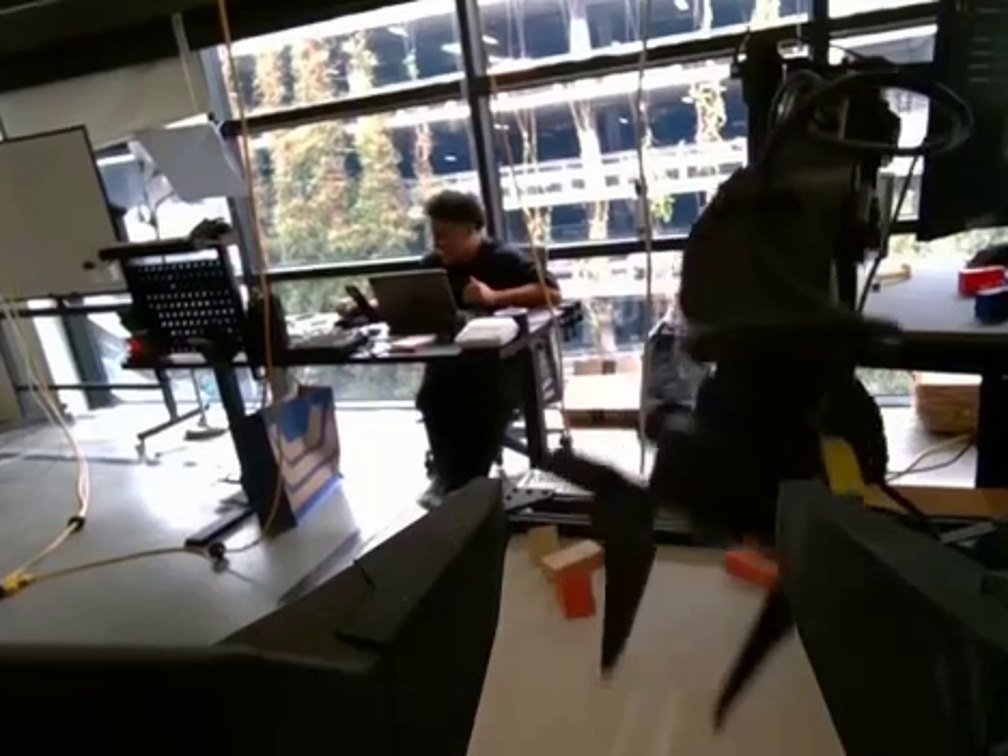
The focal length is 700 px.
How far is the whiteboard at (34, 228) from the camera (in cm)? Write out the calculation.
Physical size ≈ 80.6 cm
Edges: (13, 140), (51, 295)
Apparent size = √((51 - 13)² + (295 - 140)²) = 160 px
Distance = focal length · physical size / apparent size = 700 · 80.6 / 160 = 352.6 cm
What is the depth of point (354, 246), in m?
3.650
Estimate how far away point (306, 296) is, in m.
3.795
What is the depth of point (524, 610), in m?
0.663
